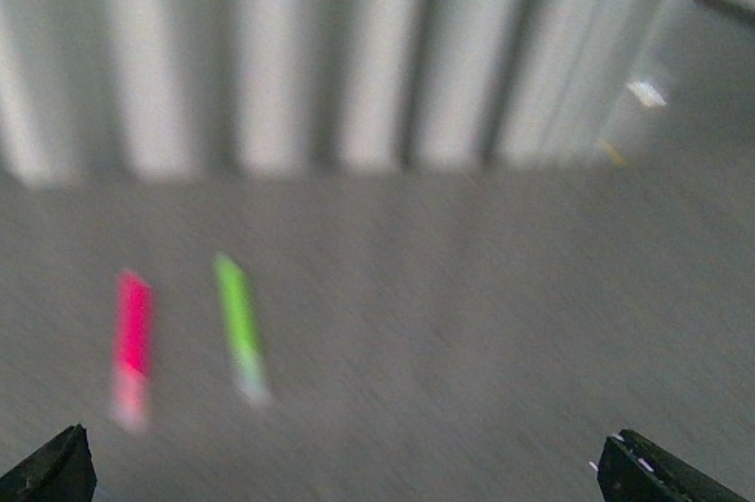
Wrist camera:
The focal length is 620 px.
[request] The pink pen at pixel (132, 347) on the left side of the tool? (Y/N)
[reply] Y
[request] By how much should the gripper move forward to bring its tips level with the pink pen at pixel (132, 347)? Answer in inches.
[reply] 11 inches
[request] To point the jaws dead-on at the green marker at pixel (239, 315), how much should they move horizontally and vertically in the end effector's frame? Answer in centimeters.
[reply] Left 4 centimeters / down 17 centimeters
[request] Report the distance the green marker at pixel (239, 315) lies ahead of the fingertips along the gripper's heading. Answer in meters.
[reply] 0.32 meters
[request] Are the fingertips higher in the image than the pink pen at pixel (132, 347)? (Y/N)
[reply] N
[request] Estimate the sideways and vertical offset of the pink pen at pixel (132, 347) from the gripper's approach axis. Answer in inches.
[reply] Left 5 inches / down 7 inches
